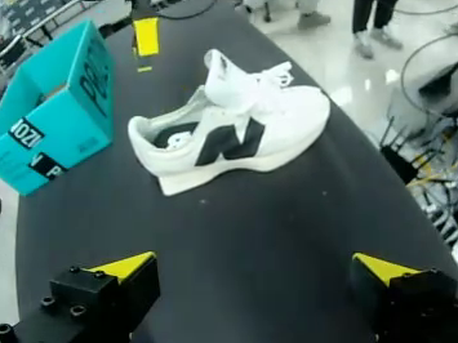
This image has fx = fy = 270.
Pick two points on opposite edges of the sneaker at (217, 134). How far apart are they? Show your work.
Physical span: about 24.9 cm
Edge pixels: (160, 185), (288, 73)
Span in pixels = sqrt((288 - 160)^2 + (185 - 73)^2) = 170 px
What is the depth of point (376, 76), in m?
1.566
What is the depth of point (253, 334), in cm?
26.8
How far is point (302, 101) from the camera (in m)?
0.390
